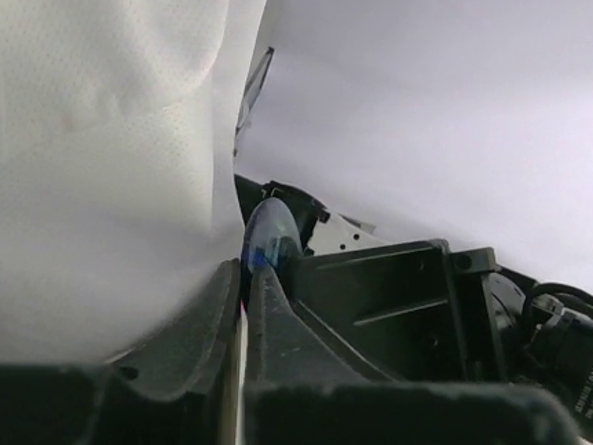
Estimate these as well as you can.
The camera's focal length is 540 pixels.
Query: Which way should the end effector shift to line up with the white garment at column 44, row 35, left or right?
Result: left
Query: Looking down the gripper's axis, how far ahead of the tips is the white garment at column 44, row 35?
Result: 0.046 metres
